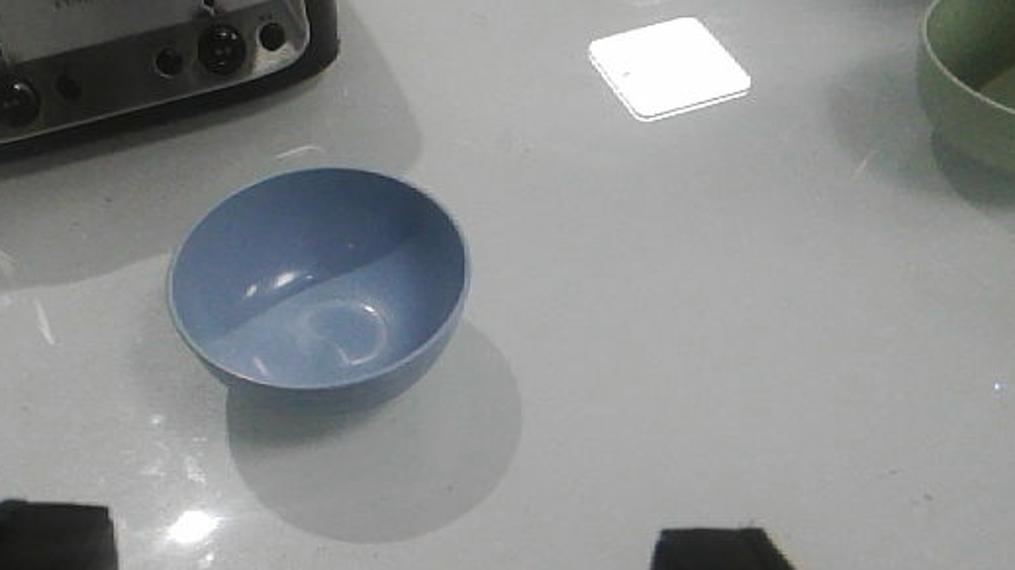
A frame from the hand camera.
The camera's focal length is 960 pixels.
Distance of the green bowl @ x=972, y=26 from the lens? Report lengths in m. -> About 0.544 m.
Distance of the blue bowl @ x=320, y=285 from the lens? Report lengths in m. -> About 0.481 m.
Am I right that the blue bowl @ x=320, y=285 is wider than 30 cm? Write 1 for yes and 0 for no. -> 0
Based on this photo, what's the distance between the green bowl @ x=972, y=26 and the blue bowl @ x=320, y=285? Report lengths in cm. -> Roughly 39.7 cm in a straight line.
